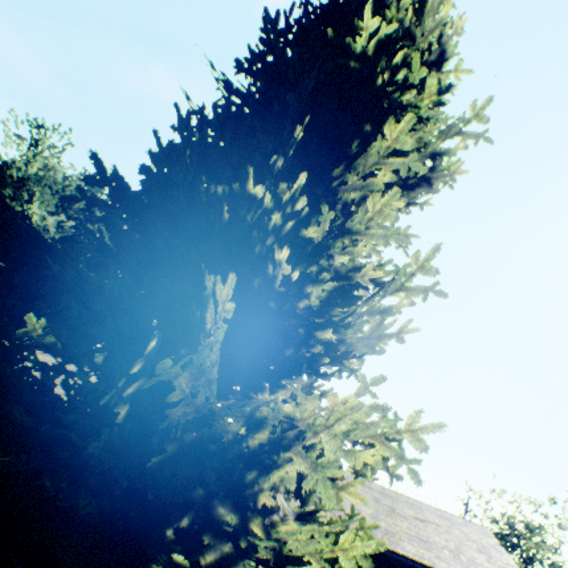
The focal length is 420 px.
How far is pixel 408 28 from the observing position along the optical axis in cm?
1152

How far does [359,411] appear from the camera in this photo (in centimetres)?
445

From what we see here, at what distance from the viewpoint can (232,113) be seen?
11.2 m

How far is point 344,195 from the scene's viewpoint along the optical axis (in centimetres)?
912

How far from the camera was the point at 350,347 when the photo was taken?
8.94m

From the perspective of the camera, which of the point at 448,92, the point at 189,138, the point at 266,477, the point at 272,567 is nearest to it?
the point at 266,477

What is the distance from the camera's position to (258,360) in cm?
748

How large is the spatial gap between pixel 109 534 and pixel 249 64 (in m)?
10.3

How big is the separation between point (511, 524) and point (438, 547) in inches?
2157

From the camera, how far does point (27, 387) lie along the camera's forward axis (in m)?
4.82

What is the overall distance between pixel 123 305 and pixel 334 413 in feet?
14.1

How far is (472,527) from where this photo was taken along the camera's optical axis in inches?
474

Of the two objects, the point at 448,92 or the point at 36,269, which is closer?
the point at 448,92

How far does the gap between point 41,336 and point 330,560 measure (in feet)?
24.7

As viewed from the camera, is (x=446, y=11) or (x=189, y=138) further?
(x=446, y=11)

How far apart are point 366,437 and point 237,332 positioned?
2.79m

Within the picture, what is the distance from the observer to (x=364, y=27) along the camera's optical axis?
360 inches

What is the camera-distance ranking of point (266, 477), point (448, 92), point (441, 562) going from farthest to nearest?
1. point (448, 92)
2. point (441, 562)
3. point (266, 477)

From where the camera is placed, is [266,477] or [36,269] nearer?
[266,477]

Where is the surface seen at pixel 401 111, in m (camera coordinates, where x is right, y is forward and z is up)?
(2.77, 10.19, 3.92)

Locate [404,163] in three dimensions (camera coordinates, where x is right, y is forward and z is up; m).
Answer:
(2.39, 8.49, 2.32)

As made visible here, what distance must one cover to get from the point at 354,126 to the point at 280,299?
5.12 meters

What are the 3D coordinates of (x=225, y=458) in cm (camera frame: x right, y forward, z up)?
(-78, 558, -238)
